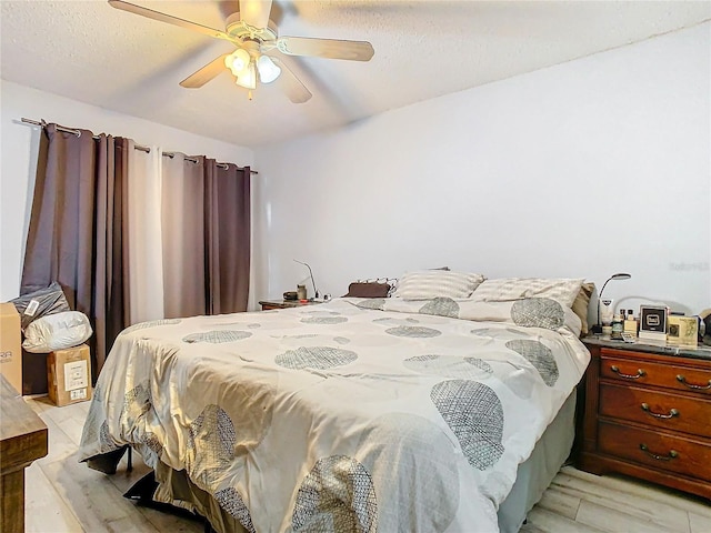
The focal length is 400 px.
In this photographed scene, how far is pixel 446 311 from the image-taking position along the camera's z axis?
2.40 meters

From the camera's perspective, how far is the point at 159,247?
3619mm

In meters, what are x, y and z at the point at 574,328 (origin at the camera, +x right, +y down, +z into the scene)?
(1.13, 0.32, 2.04)

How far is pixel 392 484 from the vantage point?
86 cm

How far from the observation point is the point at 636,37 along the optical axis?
7.51 ft

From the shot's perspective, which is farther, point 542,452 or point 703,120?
point 703,120

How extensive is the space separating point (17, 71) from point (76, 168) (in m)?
0.71

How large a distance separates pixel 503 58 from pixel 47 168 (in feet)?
11.1

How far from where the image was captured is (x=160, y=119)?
3664mm

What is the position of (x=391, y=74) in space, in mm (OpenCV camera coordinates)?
(254, -1350, 2787)

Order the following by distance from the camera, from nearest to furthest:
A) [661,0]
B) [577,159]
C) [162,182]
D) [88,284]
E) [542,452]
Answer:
1. [542,452]
2. [661,0]
3. [577,159]
4. [88,284]
5. [162,182]

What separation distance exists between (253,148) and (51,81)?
1.99 meters

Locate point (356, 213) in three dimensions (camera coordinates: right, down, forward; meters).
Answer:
(0.01, -0.50, 3.72)

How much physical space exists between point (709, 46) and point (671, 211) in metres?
0.90

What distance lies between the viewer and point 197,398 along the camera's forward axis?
1368 millimetres

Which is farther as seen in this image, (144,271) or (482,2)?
(144,271)

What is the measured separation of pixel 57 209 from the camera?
3053 millimetres

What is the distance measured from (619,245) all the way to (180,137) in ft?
12.7

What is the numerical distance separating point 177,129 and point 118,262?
1.45 m

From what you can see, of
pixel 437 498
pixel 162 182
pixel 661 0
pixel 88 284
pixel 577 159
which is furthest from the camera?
pixel 162 182

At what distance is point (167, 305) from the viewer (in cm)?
378

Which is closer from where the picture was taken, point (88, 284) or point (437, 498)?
point (437, 498)

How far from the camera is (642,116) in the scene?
2.32 meters
